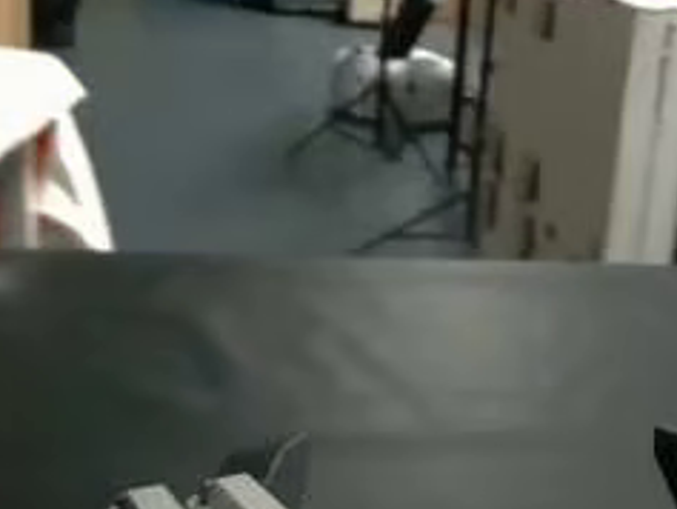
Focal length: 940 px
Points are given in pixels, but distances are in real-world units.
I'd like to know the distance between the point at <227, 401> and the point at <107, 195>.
2.6 metres
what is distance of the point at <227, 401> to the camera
0.5 metres
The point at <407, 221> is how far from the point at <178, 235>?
0.6 metres
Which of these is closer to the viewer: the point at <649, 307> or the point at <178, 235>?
The point at <649, 307>
